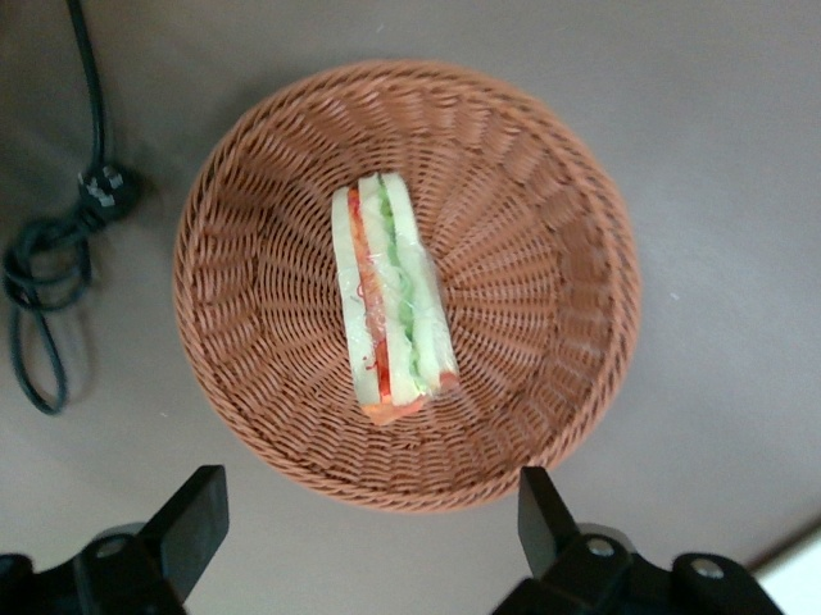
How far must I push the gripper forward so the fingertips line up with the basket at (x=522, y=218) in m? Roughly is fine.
approx. 0.18 m
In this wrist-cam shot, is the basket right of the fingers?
yes
